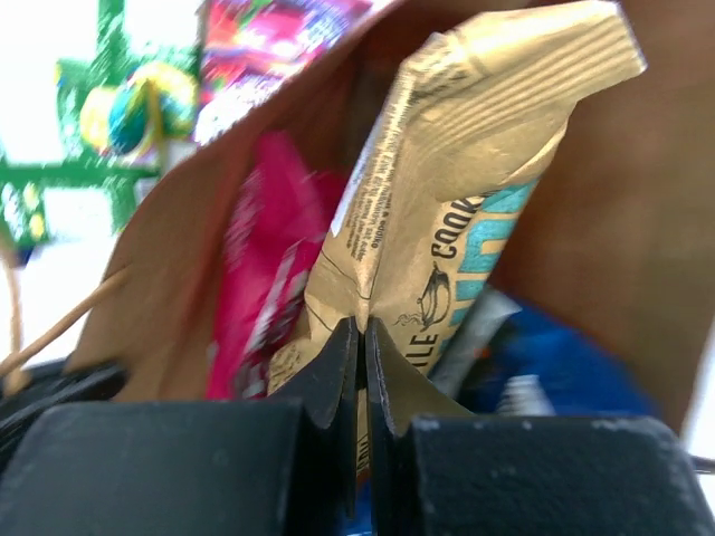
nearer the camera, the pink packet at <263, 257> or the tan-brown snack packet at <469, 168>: the tan-brown snack packet
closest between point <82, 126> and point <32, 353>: point <32, 353>
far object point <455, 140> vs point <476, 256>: point <476, 256>
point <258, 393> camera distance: 8 in
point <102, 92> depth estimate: 13 in
